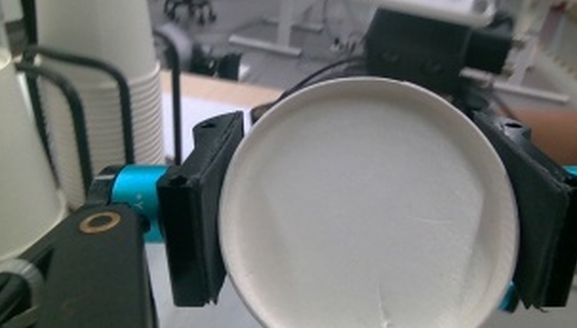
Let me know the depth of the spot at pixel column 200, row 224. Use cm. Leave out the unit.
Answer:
8
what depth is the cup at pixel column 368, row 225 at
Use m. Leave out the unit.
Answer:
0.09
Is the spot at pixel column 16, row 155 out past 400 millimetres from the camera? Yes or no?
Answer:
No.
